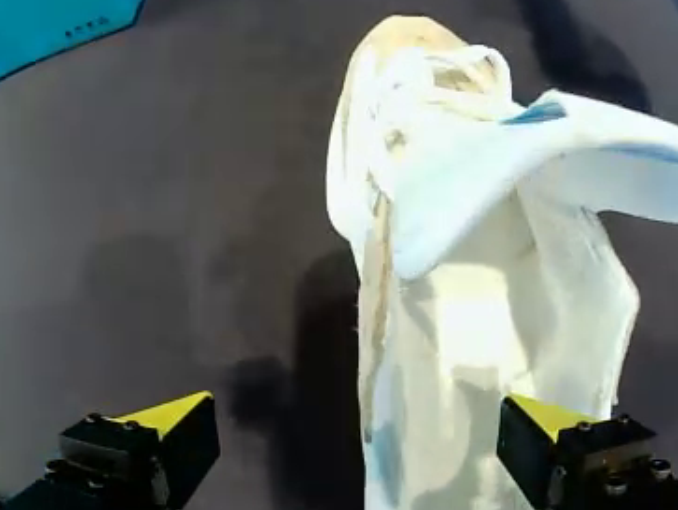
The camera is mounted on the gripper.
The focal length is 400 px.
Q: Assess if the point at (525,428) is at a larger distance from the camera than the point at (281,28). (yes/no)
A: No.
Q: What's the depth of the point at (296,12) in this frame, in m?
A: 0.257 m.
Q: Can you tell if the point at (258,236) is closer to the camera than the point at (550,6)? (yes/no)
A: Yes.
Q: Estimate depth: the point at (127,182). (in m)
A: 0.230 m.
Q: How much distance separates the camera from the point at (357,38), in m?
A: 0.248 m.
